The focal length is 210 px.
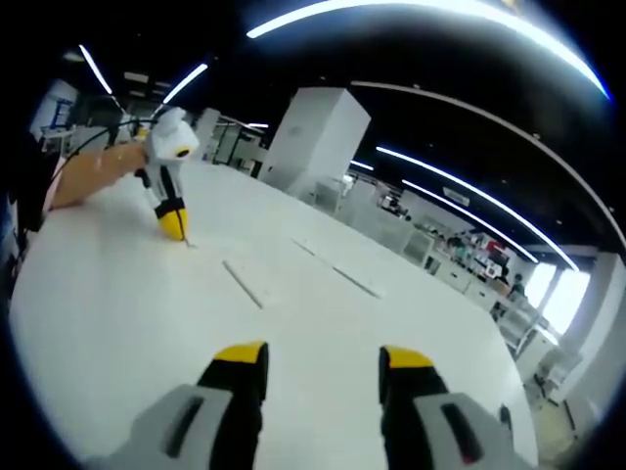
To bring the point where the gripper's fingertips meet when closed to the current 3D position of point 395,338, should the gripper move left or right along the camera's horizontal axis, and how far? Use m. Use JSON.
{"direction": "right", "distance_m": 0.102}

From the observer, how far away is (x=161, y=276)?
183mm

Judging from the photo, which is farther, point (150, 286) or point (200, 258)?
point (200, 258)

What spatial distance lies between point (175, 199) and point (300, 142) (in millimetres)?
3029

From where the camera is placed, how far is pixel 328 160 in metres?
3.01

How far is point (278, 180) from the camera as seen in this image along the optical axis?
3039 mm

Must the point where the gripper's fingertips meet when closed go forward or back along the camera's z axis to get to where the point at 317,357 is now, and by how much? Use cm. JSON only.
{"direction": "forward", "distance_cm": 6.3}

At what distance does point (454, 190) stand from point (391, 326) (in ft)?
17.18

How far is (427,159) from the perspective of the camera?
3781 mm

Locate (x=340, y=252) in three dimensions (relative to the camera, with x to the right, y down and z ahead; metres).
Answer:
(0.056, 0.006, 0.589)

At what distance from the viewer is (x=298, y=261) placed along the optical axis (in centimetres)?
40.3

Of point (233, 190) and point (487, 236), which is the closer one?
point (233, 190)

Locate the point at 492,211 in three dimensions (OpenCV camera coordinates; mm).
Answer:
(4227, -939, 3715)

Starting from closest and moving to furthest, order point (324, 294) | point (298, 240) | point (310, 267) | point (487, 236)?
point (324, 294) < point (310, 267) < point (298, 240) < point (487, 236)

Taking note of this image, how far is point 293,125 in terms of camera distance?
9.599ft

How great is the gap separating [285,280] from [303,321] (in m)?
0.09

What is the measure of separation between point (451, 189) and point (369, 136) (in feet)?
7.80

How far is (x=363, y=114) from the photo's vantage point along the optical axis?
2996 millimetres

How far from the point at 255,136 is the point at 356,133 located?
2.60 m

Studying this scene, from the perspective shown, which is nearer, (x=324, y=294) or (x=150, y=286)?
(x=150, y=286)

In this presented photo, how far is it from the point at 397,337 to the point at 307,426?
21.5 centimetres

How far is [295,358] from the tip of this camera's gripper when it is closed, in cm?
8.0

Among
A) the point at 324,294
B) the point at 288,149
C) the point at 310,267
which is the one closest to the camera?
the point at 324,294

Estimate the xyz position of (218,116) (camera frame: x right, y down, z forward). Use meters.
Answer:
(-2.940, -3.834, 4.421)

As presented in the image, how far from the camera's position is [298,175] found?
2841mm

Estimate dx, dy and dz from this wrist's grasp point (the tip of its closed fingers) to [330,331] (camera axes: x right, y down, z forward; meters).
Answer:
(0.000, 0.046, 0.113)

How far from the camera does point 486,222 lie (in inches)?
151.86
